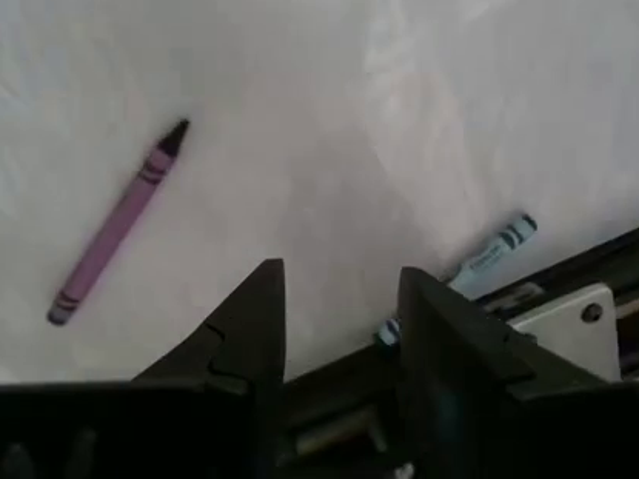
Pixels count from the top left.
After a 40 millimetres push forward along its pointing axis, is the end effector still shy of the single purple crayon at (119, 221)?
Yes
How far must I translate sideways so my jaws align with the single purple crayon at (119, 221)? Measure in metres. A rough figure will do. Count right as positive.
-0.07
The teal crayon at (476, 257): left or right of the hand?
right
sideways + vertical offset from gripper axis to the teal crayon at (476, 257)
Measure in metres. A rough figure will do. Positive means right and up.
(0.07, -0.04)
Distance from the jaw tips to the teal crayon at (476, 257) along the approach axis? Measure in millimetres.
95
